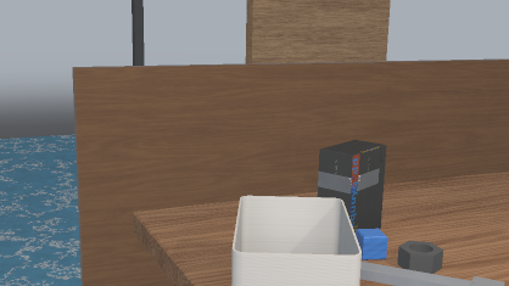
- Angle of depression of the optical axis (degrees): 12
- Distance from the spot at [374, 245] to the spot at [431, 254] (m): 0.061
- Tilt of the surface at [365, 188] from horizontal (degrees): 90
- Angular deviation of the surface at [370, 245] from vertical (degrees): 0
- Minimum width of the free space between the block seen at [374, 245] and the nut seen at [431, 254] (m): 0.015
